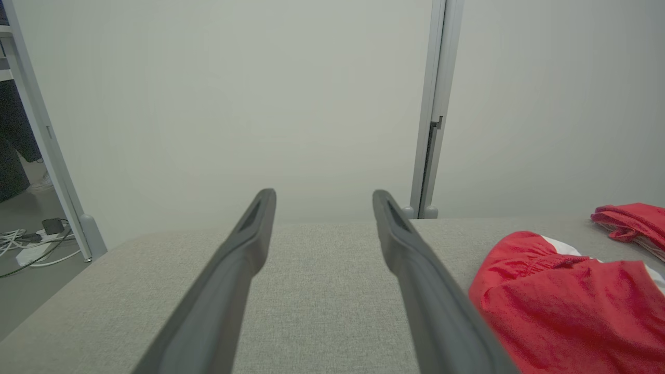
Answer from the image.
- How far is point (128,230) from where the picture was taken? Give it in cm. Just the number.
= 76.7
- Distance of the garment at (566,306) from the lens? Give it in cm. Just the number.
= 18.4
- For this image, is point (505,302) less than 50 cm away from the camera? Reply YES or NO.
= YES
